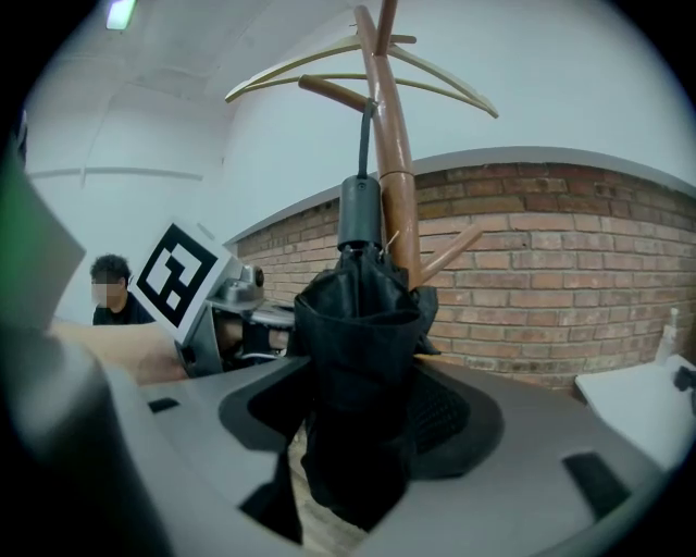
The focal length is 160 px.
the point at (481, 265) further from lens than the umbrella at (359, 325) yes
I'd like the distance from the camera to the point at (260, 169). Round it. 0.82 meters
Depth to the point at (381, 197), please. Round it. 0.14 meters
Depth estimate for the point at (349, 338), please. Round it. 0.08 meters
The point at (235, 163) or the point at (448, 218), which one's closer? the point at (448, 218)
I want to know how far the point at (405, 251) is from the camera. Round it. 0.13 meters
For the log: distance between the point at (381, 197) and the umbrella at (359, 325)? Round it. 0.12 meters
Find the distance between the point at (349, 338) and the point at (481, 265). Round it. 0.54 meters
